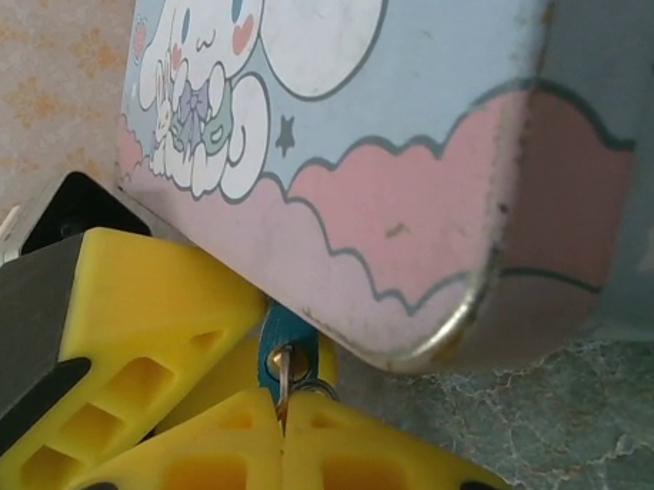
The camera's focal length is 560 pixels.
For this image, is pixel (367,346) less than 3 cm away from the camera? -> nope
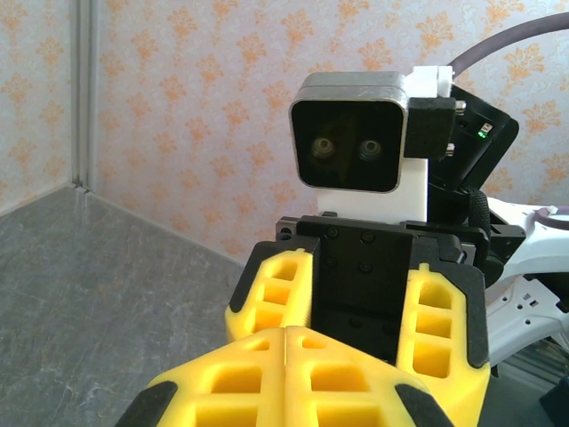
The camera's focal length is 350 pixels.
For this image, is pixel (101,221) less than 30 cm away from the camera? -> nope
